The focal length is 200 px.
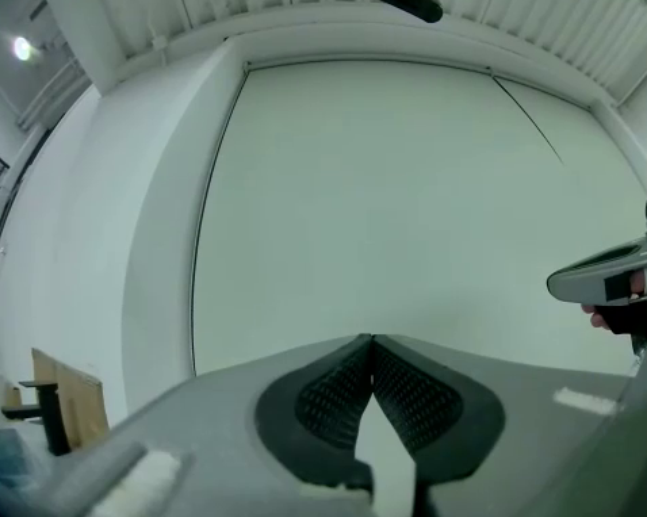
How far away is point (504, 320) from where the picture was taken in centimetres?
43.7

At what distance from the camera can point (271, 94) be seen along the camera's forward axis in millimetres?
846

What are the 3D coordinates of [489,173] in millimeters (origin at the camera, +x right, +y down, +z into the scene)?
(628, -322, 579)

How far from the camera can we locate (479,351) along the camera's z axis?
428mm

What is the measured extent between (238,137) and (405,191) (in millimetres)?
704

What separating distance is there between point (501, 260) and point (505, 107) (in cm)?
105.1

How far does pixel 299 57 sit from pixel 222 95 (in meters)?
0.59

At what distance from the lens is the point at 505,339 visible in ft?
1.38

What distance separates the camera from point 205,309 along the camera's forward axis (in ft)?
1.83

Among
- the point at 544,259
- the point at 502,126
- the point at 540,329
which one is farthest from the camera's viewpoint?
the point at 502,126

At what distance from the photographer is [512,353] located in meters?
0.41

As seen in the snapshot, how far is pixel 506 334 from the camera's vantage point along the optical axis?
42.3 cm

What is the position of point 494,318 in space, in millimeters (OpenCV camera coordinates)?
(470, 185, 443)

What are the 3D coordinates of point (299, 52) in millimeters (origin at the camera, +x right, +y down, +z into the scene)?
(-213, -1258, 920)

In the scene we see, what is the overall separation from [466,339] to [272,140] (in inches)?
36.89

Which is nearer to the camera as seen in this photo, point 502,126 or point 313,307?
point 313,307

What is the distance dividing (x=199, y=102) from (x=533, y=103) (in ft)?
6.63

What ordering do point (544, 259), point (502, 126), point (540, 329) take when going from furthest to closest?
point (502, 126) > point (544, 259) > point (540, 329)

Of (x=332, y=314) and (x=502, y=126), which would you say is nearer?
(x=332, y=314)

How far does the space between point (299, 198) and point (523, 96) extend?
173.3 centimetres

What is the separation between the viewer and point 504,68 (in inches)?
30.43

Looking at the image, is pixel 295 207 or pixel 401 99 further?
pixel 401 99

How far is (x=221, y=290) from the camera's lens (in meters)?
0.57
